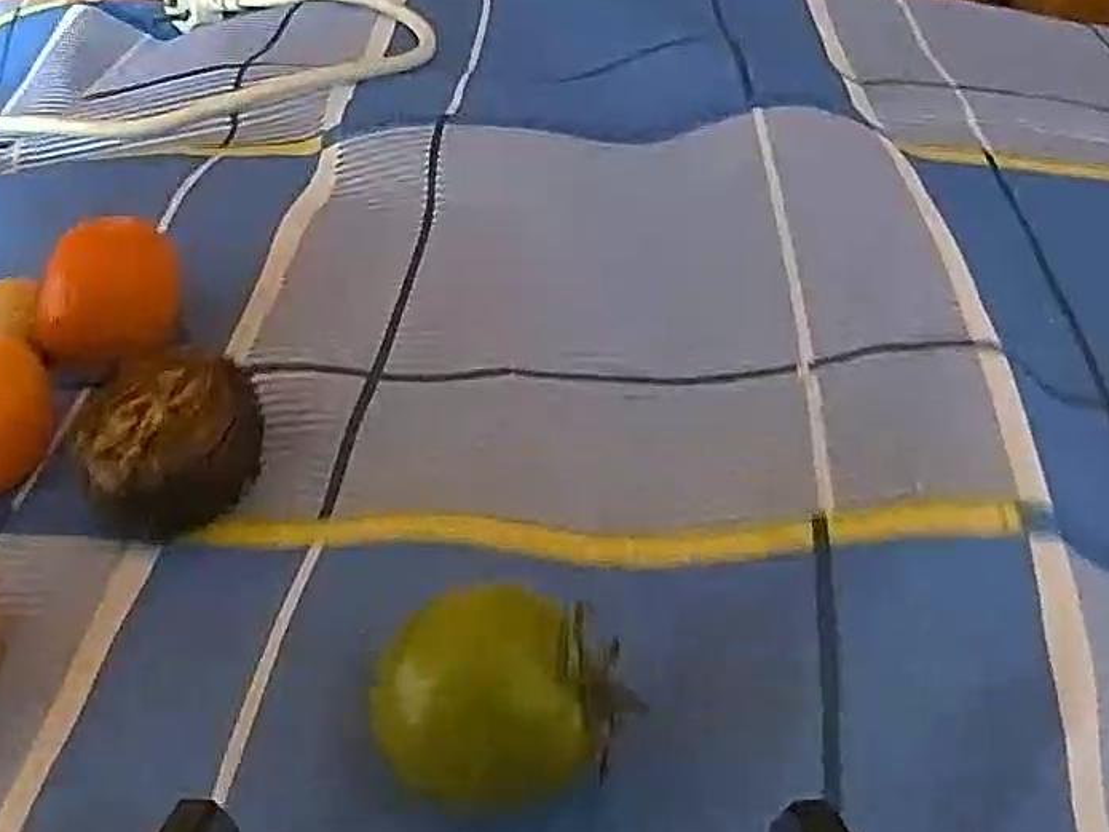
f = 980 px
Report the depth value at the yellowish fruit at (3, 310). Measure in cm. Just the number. 21.9
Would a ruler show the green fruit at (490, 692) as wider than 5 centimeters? No.
